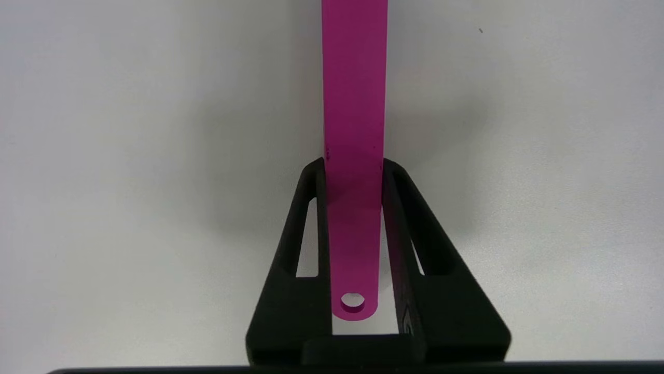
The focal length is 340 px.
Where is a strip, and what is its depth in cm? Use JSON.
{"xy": [355, 93], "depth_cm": 10.1}
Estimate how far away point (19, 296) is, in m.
0.155
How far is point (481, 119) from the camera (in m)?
0.120
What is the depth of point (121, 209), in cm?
13.8
